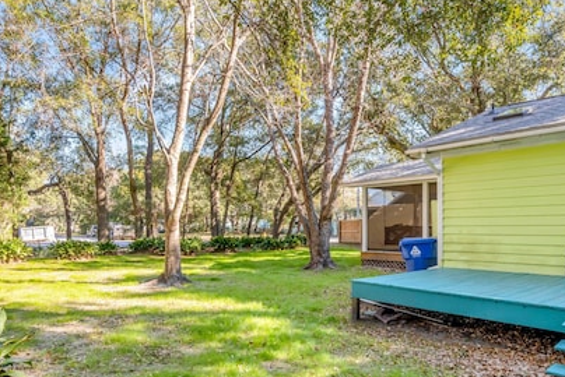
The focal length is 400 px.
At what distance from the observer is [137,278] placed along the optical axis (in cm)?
938

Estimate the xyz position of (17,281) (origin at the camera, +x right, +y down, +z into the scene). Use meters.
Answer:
(-5.93, 2.10, 8.89)

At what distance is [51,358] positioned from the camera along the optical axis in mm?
3996

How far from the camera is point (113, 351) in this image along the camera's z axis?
421cm

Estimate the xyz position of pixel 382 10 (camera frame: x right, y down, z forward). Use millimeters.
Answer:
(997, -1761, 4165)

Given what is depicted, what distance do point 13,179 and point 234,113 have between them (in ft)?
29.9

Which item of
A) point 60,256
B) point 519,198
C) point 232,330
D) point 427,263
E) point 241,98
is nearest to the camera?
point 232,330

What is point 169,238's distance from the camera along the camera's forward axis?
327 inches

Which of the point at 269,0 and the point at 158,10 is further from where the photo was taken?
the point at 158,10

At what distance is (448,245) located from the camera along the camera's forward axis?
692cm

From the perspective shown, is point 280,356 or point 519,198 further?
point 519,198

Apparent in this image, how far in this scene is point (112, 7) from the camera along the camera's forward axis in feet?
32.2

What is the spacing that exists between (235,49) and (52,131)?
12067 mm

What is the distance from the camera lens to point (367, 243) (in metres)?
12.1

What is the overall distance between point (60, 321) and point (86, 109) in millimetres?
11063

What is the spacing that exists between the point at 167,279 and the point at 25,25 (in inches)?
379

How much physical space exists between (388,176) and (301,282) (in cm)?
434

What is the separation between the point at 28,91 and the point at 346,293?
13996 millimetres

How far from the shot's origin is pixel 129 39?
15.1 meters

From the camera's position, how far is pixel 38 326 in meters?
5.16

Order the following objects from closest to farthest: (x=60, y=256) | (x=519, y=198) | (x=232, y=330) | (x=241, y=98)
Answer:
(x=232, y=330) < (x=519, y=198) < (x=60, y=256) < (x=241, y=98)

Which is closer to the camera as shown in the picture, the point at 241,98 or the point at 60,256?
the point at 60,256

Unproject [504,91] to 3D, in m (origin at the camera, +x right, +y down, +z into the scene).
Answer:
(7.33, -3.16, 13.63)
